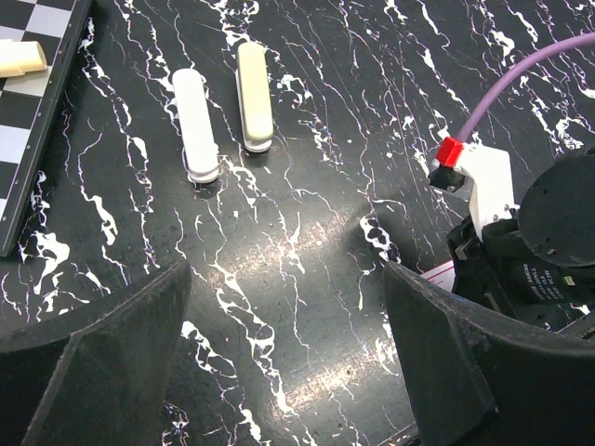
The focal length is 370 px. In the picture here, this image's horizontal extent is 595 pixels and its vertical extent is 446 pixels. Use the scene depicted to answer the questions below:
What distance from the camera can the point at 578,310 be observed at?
405 millimetres

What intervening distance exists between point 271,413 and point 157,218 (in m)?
0.213

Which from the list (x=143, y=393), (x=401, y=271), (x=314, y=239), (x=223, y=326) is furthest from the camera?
(x=314, y=239)

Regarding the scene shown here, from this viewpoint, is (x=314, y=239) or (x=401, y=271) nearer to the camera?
(x=401, y=271)

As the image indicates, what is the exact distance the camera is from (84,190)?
35.6 centimetres

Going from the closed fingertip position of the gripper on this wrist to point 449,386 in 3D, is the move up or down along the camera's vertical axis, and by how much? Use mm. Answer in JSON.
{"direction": "down", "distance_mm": 22}

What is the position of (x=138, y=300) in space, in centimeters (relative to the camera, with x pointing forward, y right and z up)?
(9.9, -4.2, -2.0)

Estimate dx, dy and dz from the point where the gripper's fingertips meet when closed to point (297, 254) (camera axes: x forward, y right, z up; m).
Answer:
(0.223, 0.009, -0.010)

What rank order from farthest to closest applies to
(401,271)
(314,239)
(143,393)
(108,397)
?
(314,239), (401,271), (143,393), (108,397)

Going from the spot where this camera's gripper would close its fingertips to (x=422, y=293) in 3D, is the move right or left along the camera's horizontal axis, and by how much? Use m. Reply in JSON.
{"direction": "right", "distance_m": 0.041}

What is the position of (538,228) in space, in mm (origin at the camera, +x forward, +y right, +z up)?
(193, 133, -1)

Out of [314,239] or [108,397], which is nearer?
[108,397]

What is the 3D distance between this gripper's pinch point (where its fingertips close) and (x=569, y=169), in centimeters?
15.6

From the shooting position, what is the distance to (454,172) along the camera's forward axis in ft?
0.911

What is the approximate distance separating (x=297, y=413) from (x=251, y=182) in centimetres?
22.9

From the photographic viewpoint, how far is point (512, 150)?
450 millimetres

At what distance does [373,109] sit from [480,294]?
0.246 m

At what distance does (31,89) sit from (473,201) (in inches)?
16.35

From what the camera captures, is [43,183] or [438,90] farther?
[438,90]

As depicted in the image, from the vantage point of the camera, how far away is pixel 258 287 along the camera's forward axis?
358 millimetres

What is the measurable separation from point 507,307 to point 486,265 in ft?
0.113

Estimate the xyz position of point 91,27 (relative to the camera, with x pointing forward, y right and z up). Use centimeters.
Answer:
(40.5, -22.4, 22.4)

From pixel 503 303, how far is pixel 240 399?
23.4 cm

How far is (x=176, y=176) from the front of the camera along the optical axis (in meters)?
0.374

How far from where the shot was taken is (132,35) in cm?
41.0

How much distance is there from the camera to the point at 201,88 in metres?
0.353

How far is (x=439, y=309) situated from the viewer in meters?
0.096
